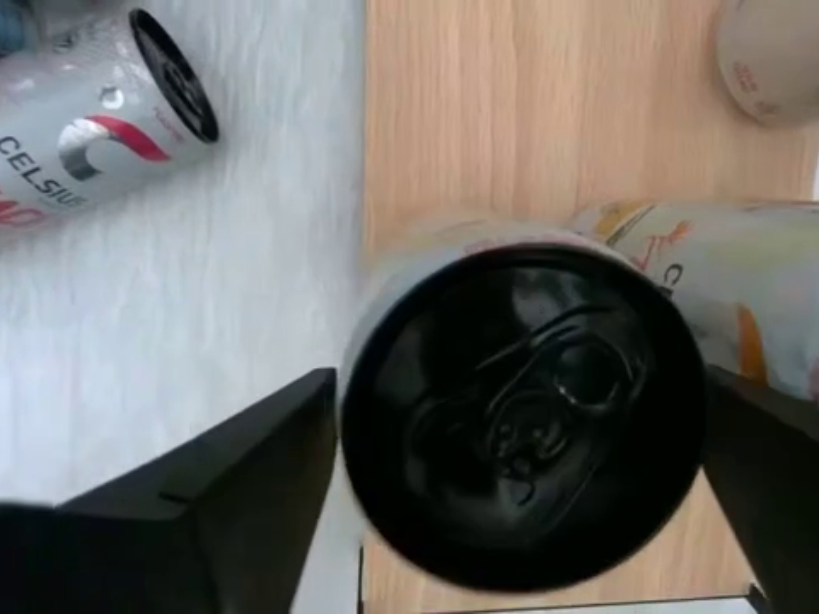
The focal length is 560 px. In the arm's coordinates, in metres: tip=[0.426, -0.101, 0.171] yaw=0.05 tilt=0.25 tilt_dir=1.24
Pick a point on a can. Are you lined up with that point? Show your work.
Can: at (522, 415)
Going straight down, the gripper lands at: (513, 401)
Offset right in the image ≈ -0.001 m
Offset up in the image ≈ 0.003 m
Image right, in the arm's axes = (cos(yaw), sin(yaw)) = (cos(0.05), sin(0.05)) = (0.999, 0.050)
Image up, in the arm's axes = (-sin(yaw), cos(yaw)) = (-0.050, 0.999)
Move = offset right * image right + offset up * image up = -0.001 * (0.999, 0.050) + 0.003 * (-0.050, 0.999) = (-0.001, 0.003) m
Goal = tip + move = (0.426, -0.101) + (-0.001, 0.003) = (0.425, -0.098) m
Length of the move = sqrt((-0.001)^2 + 0.003^2) = 0.003 m
Lined up (within 0.02 m)? 0.003 < 0.02, so yes
